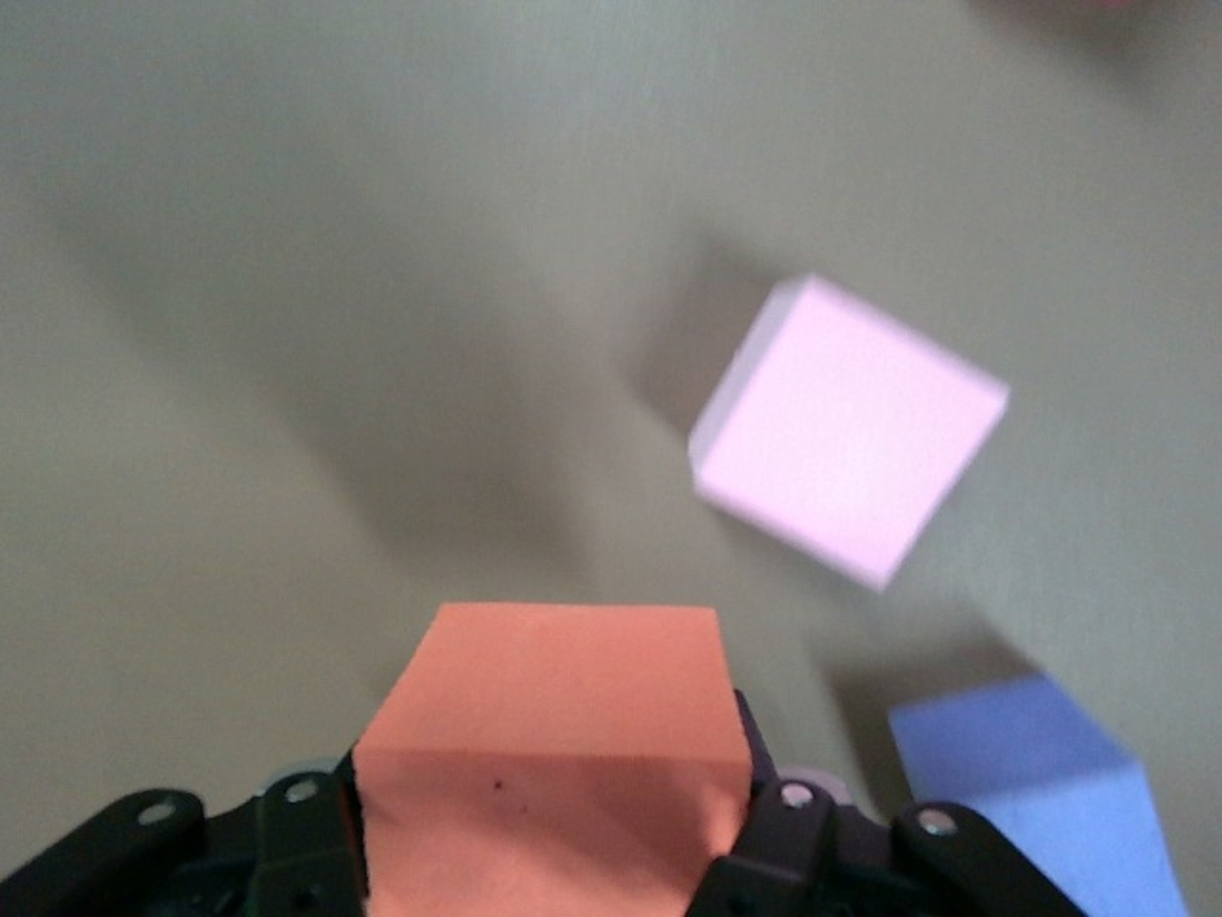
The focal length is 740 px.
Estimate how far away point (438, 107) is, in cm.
24.5
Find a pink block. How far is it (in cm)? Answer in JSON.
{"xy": [842, 421], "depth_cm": 19.1}
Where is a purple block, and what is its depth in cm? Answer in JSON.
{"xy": [1007, 749], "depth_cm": 23.0}
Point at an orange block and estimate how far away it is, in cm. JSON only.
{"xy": [554, 763], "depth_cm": 11.3}
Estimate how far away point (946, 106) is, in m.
0.232
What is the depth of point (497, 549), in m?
0.275
